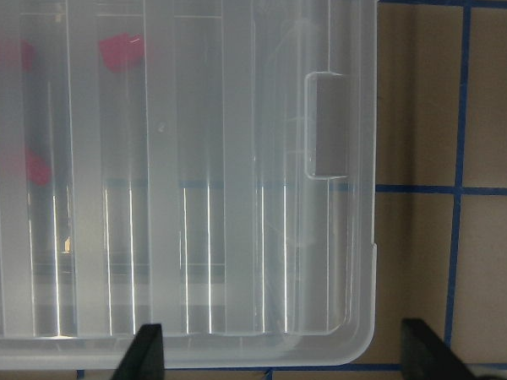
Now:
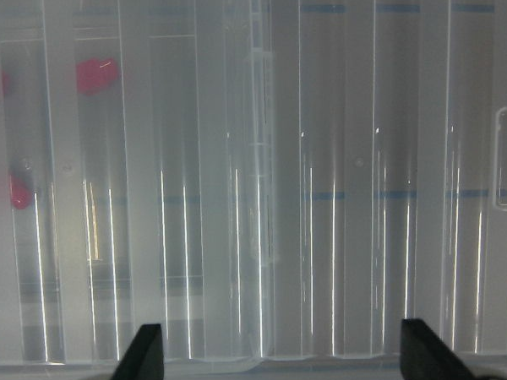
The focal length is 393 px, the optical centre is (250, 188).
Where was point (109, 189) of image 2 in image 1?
[129, 170]
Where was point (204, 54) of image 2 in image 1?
[231, 34]
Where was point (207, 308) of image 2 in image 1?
[225, 295]
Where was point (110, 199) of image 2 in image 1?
[129, 180]
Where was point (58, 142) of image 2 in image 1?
[78, 119]
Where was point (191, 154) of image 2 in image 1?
[214, 136]
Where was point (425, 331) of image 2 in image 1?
on the gripper
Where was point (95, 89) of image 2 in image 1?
[117, 67]
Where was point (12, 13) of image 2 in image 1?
out of view
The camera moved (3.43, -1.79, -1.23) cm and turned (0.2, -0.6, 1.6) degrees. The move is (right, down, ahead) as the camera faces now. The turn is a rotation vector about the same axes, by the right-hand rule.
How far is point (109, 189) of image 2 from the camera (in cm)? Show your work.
In image 1: (129, 170)
Lens distortion: small
Corrected for the turn = (129, 170) rotated by (-0.2, 0.6, -1.6) degrees = (133, 175)
Disparity in x = 133 - 109 = 24 px
Pixels from centre = 133 - 250 = -117 px
Depth = (focal length · move right - pixels from centre · move ahead) / disparity = (393 · 3.43 - (-117) · (-1.23)) / 24 = (1347.99 - 143.91) / 24 = 1204.08 / 24 = 50.2 cm
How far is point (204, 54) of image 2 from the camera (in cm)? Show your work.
In image 1: (231, 34)
Lens distortion: small
Corrected for the turn = (231, 34) rotated by (-0.2, 0.6, -1.6) degrees = (231, 36)
Disparity in x = 231 - 204 = 27 px
Pixels from centre = 231 - 250 = -19 px
Depth = (focal length · move right - pixels from centre · move ahead) / disparity = (393 · 3.43 - (-19) · (-1.23)) / 27 = (1347.99 - 23.37) / 27 = 1324.62 / 27 = 49.1 cm
